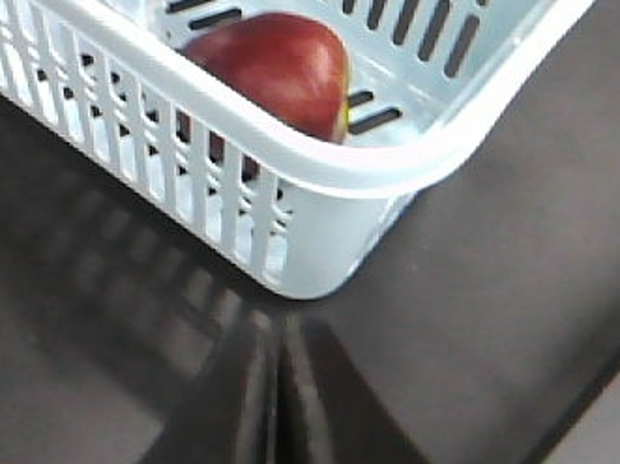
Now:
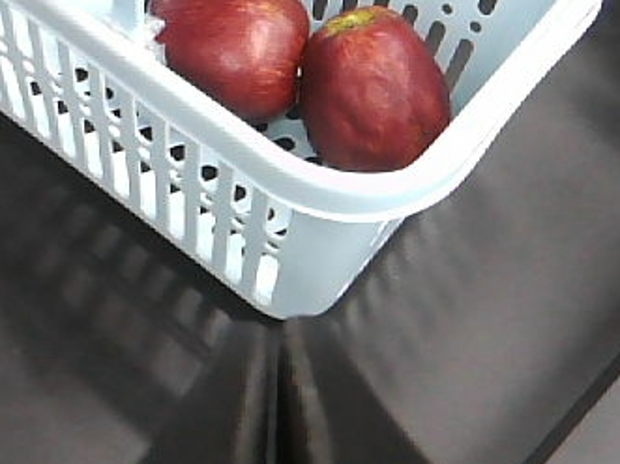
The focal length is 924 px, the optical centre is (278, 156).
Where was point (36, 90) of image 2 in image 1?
[42, 77]
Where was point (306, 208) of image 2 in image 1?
[314, 186]
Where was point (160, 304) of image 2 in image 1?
[170, 285]
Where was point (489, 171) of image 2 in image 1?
[501, 143]
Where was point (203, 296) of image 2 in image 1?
[213, 277]
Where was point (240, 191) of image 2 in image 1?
[248, 172]
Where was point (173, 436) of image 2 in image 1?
on the gripper
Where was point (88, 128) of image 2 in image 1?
[95, 113]
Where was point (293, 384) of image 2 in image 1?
on the gripper
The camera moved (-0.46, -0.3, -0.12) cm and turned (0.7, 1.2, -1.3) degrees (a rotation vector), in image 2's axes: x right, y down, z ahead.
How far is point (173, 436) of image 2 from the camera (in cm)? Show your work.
Match in image 1: it moves with the camera, so can't triangulate
Depth by eye ≈ 8.7 cm
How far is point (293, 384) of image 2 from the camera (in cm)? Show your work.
Match in image 1: it moves with the camera, so can't triangulate
Depth by eye ≈ 9.8 cm
